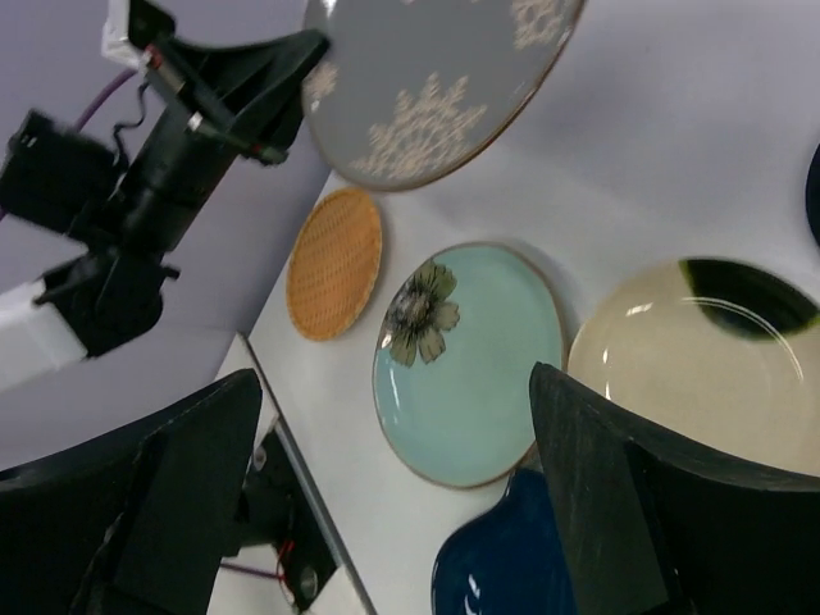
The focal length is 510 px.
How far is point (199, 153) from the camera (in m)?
0.346
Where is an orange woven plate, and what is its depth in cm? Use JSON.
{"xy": [337, 253], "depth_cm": 58.8}
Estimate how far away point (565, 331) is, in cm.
36.0
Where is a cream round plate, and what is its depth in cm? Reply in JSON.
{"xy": [705, 346], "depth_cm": 29.3}
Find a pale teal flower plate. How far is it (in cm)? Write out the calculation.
Location: (468, 327)
Edges: (423, 476), (508, 249)
Apparent size = √((508 - 423)² + (476 - 249)²) = 242 px
Actual size ≈ 19.8 cm
Distance from the camera = focal length × actual size / apparent size = 510 × 19.8 / 242 = 41.7 cm
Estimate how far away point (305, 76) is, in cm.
32.9
